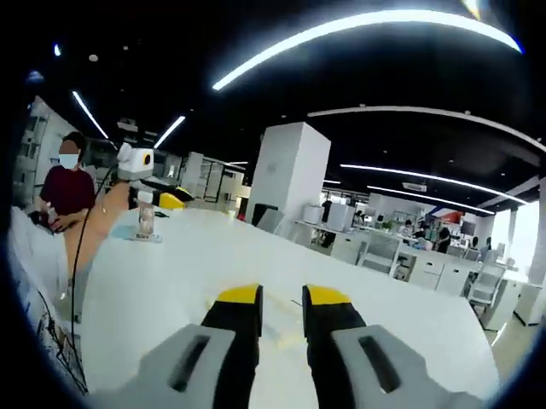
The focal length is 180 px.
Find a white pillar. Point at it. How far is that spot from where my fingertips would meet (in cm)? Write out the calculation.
Where the fingertips would meet: pixel (297, 281), depth ~ 12.8 cm
White pillar: pixel (293, 158), depth ~ 319.2 cm
Ahead = object depth - fingertip depth = 319.2 - 12.8 = 306.4 cm
Right of the fingertips ~ 17.7 cm
Down from the fingertips ~ -95.8 cm
Straight-line distance = sqrt(ahead**2 + right**2 + down**2) = sqrt(306.4**2 + 17.7**2 + (-95.8)**2) = 321.5 cm
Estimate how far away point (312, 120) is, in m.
3.269
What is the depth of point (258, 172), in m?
3.779
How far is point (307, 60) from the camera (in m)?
1.785
